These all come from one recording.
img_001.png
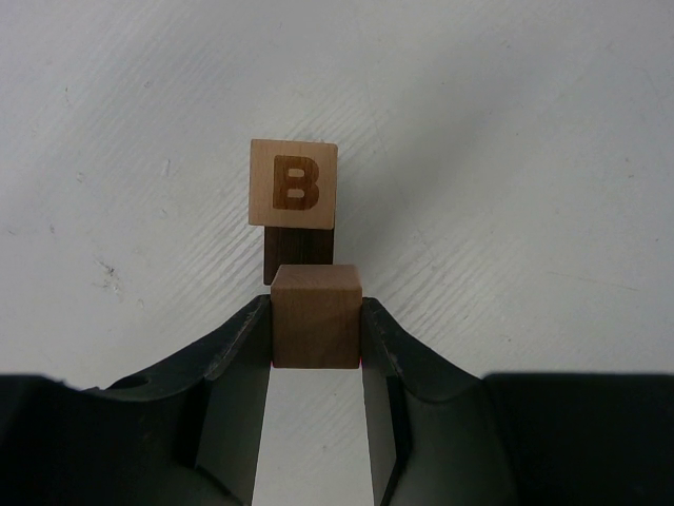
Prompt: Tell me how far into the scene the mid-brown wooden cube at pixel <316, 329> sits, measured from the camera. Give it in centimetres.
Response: About 13.8 cm

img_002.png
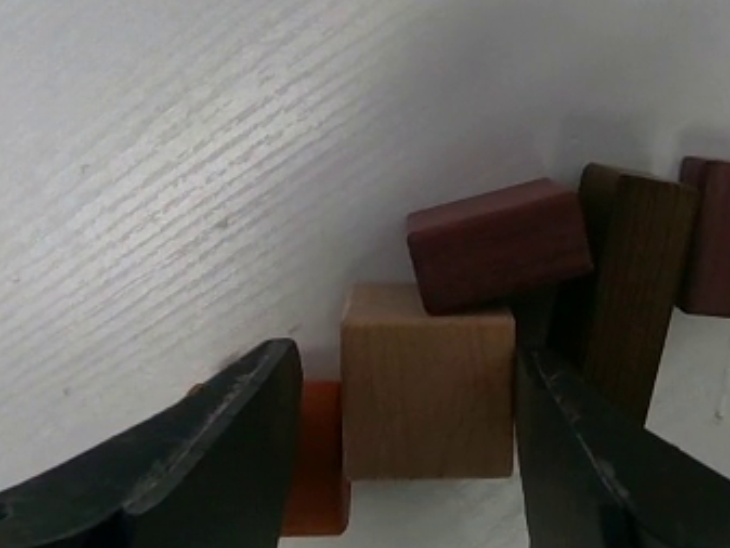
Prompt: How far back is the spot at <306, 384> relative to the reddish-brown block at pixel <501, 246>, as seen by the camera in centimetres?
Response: About 2.6 cm

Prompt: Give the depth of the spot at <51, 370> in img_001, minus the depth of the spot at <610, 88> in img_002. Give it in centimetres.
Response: 5.2 cm

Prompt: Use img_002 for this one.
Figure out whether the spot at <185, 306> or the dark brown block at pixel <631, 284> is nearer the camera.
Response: The dark brown block at pixel <631, 284>

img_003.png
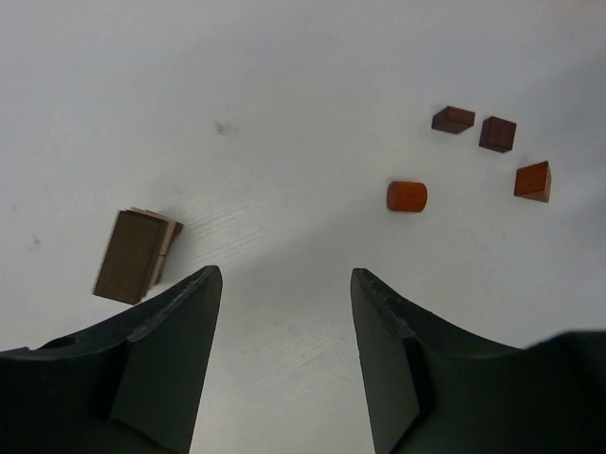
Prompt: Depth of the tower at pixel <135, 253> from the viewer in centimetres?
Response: About 24.9 cm

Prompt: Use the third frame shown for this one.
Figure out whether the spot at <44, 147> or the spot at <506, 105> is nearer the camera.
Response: The spot at <44, 147>

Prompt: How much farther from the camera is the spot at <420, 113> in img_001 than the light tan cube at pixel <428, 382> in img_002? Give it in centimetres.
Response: 5.2 cm

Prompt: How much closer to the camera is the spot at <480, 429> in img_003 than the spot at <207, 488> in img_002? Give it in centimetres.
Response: 4.6 cm

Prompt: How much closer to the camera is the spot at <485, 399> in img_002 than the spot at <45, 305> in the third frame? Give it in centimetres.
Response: 17.5 cm

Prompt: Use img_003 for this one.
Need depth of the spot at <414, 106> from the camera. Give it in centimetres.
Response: About 38.0 cm

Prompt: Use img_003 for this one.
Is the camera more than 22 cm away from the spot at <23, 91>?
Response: Yes

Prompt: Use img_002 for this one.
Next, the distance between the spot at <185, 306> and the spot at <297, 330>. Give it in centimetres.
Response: About 2.3 cm

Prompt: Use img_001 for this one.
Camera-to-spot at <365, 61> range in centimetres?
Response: About 19.2 cm

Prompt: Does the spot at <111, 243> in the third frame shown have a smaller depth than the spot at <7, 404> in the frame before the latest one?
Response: No

